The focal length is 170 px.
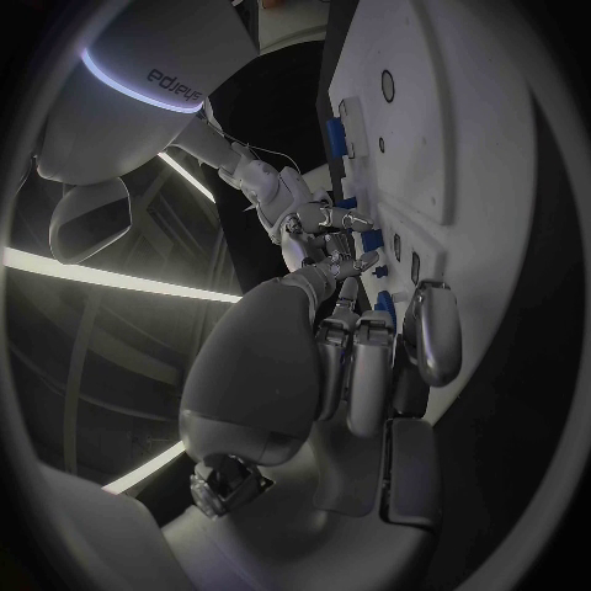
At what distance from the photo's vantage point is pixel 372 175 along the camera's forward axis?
18.3 cm

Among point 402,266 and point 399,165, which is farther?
point 402,266

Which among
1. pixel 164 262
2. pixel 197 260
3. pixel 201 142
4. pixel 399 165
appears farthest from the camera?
pixel 197 260

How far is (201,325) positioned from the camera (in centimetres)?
236.9

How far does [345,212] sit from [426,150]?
0.137m

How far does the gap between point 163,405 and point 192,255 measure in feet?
7.254

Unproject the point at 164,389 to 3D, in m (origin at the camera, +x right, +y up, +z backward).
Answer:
(-1.814, -1.007, -1.743)

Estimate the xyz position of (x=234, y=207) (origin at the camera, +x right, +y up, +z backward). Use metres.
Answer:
(-0.607, 0.705, -1.479)

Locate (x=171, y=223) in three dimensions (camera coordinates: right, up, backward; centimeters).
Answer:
(-213.5, 101.8, -229.1)

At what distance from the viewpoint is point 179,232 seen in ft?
8.126

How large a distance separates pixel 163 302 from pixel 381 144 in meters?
2.821

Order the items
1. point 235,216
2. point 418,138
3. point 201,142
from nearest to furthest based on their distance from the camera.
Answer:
point 418,138
point 201,142
point 235,216

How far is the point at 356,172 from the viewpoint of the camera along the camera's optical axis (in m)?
0.244

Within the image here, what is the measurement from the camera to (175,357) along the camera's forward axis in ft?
7.152

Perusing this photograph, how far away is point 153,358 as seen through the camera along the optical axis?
1586 millimetres

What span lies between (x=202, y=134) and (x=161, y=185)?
2.822 metres

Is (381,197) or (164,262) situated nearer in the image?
(381,197)

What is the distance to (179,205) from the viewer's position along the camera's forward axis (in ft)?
7.910

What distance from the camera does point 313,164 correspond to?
1.203 meters

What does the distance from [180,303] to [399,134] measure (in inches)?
120.53

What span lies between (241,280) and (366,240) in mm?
1885

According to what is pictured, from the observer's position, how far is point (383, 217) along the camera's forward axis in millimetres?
164

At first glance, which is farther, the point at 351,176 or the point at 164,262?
the point at 164,262
